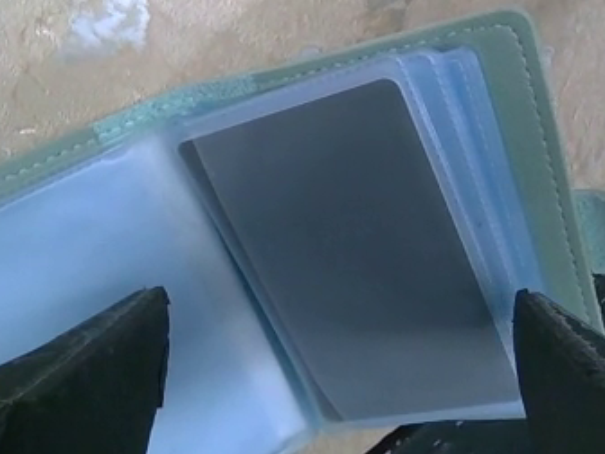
- Which of the surface at (119, 2) or the surface at (240, 422) is the shorter distance from the camera?
a. the surface at (119, 2)
b. the surface at (240, 422)
- a.
- Find the depth of the surface at (67, 217).
a. 9.7 cm
b. 15.3 cm
- b.
- Depth difference? the surface at (256, 424) vs. the surface at (337, 71).
a. 16.9 cm
b. 30.6 cm
c. 9.4 cm
d. 5.2 cm
- d.
- The surface at (119, 2) from the surface at (337, 71), distance?
a. 5.3 cm
b. 1.3 cm
c. 3.4 cm
d. 2.1 cm
- a.
